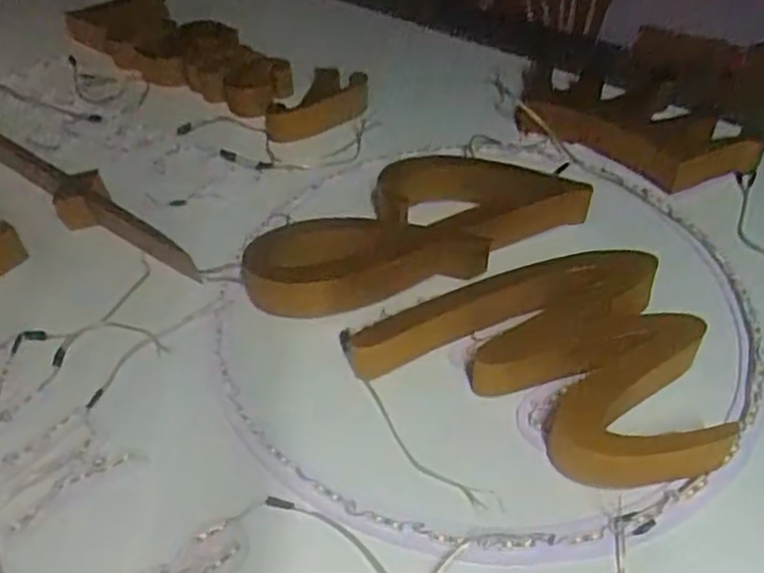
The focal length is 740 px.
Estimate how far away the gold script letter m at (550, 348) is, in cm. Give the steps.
Endpoints: (340, 336), (704, 336)
Actual size ≈ 29.5 cm
Apparent size = 704 − 340 = 364 px
Distance = focal length × actual size / apparent size = 740 × 29.5 / 364 = 60.0 cm
